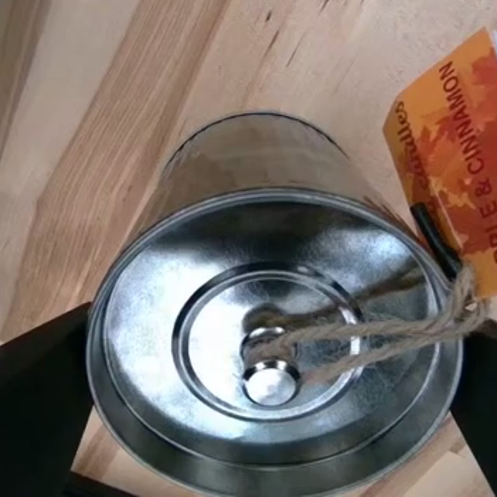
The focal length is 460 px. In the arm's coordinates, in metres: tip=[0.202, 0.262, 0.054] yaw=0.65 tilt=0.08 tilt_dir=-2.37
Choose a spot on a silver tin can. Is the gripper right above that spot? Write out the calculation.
Silver tin can: at (272, 240)
Going straight down, the gripper lands at: (269, 326)
Gap right in the picture ~ 0.000 m
Gap up in the picture ~ 0.028 m
Picture right, in the arm's axes = (cos(yaw), sin(yaw)) = (cos(0.65), sin(0.65)) = (0.796, 0.605)
Picture up, in the arm's axes = (-sin(yaw), cos(yaw)) = (-0.605, 0.796)
Move = gap right * picture right + gap up * picture up = 0.000 * (0.796, 0.605) + 0.028 * (-0.605, 0.796) = (-0.017, 0.022) m
Target = tip + move = (0.202, 0.262) + (-0.017, 0.022) = (0.185, 0.284) m
Length of the move = sqrt((-0.017)**2 + 0.022**2) = 0.028 m
Lined up (within 0.02 m)? 0.028 >= 0.02, so no
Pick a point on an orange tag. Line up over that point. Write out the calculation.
Orange tag: at (458, 133)
Going straight down, the gripper lands at: (269, 326)
Gap right in the picture ~ 0.035 m
Gap up in the picture ~ 0.046 m
Picture right, in the arm's axes = (cos(yaw), sin(yaw)) = (cos(0.65), sin(0.65)) = (0.796, 0.605)
Picture up, in the arm's axes = (-sin(yaw), cos(yaw)) = (-0.605, 0.796)
Move = gap right * picture right + gap up * picture up = 0.035 * (0.796, 0.605) + 0.046 * (-0.605, 0.796) = (0.000, 0.058) m
Target = tip + move = (0.202, 0.262) + (0.000, 0.058) = (0.202, 0.320) m
Length of the move = sqrt(0.000**2 + 0.058**2) = 0.058 m
Lined up to begin with (within 0.02 m)? 0.058 >= 0.02, so no
